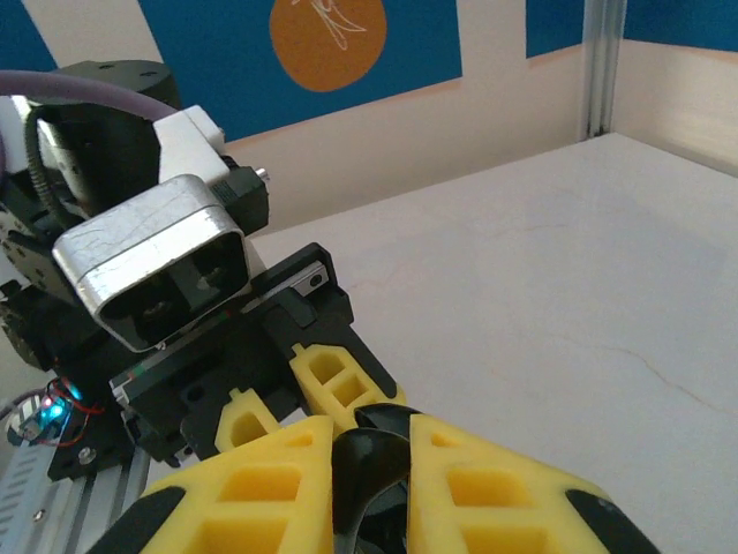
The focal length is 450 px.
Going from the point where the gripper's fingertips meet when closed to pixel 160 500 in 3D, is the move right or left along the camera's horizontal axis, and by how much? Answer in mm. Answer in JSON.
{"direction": "left", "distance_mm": 29}

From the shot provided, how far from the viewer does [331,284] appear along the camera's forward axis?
0.203 metres

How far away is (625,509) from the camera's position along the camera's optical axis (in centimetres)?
27.7

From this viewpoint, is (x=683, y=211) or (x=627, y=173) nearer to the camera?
(x=683, y=211)

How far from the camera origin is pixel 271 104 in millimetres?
648

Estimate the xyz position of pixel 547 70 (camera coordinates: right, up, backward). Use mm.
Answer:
(292, 333, -727)

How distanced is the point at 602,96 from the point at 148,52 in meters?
0.698

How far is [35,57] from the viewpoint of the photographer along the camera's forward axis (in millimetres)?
549

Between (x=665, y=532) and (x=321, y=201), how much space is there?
0.610m

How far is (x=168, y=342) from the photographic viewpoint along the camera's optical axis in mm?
164

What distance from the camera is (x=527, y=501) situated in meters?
0.062

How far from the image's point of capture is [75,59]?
0.560 meters

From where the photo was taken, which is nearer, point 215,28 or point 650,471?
point 650,471

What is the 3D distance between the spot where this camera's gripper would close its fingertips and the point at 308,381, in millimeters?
65

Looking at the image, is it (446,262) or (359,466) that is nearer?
(359,466)

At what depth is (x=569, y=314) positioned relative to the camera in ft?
1.377

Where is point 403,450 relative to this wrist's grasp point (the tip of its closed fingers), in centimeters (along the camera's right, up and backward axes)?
(0.6, 0.0, 0.6)

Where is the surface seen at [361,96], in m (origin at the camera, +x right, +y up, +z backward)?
(-0.008, 0.269, -0.675)

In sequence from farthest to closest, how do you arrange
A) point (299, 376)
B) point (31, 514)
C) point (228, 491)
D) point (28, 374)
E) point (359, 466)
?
point (28, 374) → point (31, 514) → point (299, 376) → point (359, 466) → point (228, 491)

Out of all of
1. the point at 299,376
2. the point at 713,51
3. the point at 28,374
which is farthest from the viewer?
the point at 713,51

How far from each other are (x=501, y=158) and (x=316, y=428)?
0.785 m

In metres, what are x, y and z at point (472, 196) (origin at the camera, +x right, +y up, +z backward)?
(0.150, 0.114, -0.644)

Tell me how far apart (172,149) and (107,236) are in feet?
0.125

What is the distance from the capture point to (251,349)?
17.3cm

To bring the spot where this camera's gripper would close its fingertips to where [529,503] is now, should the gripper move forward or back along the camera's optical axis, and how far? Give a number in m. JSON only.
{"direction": "back", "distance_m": 0.032}

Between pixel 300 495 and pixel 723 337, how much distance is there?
0.427 m
